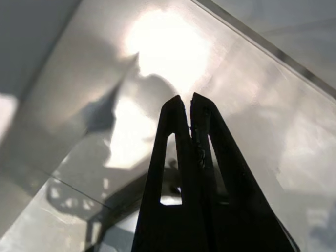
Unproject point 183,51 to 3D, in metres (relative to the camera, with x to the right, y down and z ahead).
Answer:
(0.047, -0.236, 1.004)

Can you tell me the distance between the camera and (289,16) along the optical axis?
23.82 inches

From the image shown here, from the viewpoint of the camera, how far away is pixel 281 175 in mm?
1077

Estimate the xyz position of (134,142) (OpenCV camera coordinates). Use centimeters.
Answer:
(-10.4, 5.0, 98.0)

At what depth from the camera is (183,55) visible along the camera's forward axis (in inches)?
39.60

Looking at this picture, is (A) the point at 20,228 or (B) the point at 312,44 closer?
(B) the point at 312,44

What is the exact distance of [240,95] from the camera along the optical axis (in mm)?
1039

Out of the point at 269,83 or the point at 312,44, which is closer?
the point at 312,44

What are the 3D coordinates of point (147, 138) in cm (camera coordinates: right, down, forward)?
(-6.5, 3.9, 97.7)

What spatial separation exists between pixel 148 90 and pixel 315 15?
0.57 metres

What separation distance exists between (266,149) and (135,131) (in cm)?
44.2

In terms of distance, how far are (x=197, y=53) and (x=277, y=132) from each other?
373 millimetres

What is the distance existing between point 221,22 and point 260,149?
1.421 feet

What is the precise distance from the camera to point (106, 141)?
0.96 m

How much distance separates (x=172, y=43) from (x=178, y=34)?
0.108ft

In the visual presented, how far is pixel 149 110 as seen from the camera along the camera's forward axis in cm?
100.0

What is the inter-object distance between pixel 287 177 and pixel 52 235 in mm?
783

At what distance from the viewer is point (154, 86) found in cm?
100.7

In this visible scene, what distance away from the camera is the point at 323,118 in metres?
1.05

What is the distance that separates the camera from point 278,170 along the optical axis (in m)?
1.07
